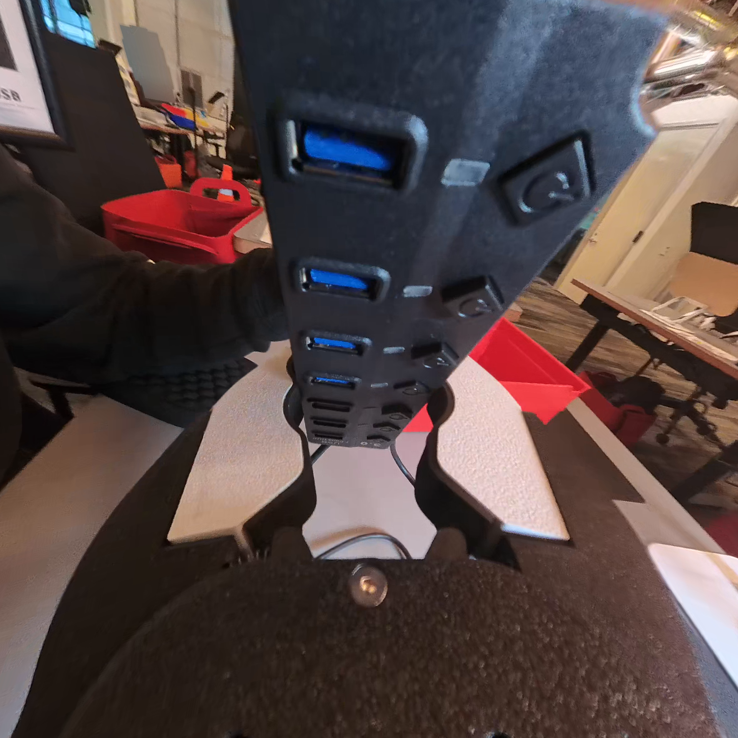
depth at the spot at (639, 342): 164.3 centimetres
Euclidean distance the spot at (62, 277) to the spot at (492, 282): 36.3 centimetres
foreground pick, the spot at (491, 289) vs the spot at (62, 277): the spot at (491, 289)
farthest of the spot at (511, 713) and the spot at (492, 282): the spot at (492, 282)
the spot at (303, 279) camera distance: 6.2 centimetres
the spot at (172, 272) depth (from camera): 30.7 centimetres
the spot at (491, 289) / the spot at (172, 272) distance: 33.9 centimetres
